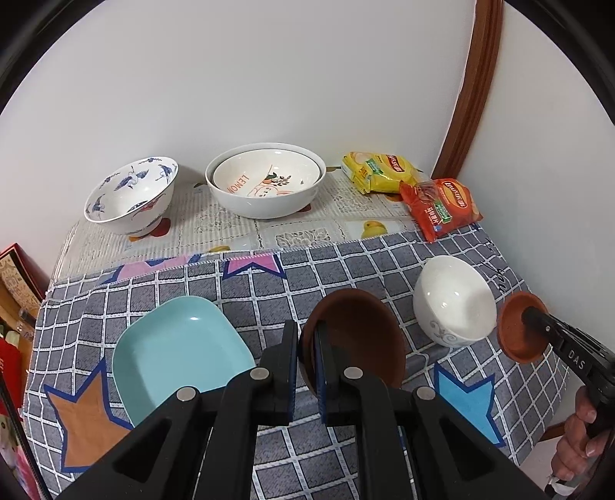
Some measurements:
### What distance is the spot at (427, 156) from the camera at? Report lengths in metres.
It's 0.559 metres away.

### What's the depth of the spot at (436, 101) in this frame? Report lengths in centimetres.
Somewhere near 42.1 centimetres.

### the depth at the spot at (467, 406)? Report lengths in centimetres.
Roughly 19.9 centimetres.

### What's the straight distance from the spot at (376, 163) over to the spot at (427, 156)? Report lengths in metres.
Roughly 0.279 metres.

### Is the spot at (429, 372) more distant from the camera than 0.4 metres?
Nope.

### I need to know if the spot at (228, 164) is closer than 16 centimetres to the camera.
Nope.

